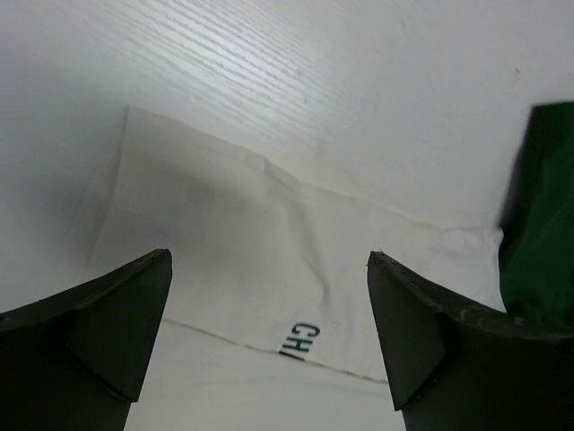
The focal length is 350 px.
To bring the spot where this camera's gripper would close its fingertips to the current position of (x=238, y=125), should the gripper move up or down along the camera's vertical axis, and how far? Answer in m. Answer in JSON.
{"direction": "up", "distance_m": 0.082}

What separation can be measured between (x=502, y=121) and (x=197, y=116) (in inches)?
10.69

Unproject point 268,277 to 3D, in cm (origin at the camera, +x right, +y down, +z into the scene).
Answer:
(-1.0, 4.9, 29.7)

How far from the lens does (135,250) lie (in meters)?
0.255

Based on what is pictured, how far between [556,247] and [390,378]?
15.55 inches

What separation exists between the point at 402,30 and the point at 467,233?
0.206 m

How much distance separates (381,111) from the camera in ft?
0.908

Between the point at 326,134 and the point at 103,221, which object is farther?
the point at 326,134

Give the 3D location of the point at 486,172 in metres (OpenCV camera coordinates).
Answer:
(0.197, -0.044, 0.333)

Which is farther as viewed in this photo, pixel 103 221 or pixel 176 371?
pixel 176 371

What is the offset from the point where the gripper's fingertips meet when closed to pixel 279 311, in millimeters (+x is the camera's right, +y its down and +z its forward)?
(5, 65, 163)

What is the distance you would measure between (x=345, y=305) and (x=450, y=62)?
22.7 cm

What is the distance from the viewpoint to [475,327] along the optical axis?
0.069m

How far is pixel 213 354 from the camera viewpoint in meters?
0.307

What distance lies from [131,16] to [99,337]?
19.2cm

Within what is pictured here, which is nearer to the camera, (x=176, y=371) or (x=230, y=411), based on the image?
(x=176, y=371)

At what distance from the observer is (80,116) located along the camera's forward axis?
0.705 feet

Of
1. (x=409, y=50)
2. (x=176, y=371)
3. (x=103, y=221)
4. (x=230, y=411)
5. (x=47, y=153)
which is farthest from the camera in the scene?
(x=230, y=411)

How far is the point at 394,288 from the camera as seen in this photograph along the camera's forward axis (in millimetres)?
114

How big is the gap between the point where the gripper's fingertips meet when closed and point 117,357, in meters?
0.068

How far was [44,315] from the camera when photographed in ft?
0.260

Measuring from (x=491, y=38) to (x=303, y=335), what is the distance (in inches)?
11.85

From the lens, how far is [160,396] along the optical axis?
304 millimetres

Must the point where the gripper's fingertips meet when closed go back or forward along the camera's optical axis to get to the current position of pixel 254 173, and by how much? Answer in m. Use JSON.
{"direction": "forward", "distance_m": 0.113}

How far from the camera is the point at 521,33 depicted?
11.50 inches

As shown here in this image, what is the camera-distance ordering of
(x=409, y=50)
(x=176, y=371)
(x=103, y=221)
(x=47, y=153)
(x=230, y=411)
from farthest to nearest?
1. (x=230, y=411)
2. (x=176, y=371)
3. (x=409, y=50)
4. (x=103, y=221)
5. (x=47, y=153)

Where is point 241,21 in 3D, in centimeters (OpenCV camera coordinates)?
(-2.5, -12.7, 22.4)
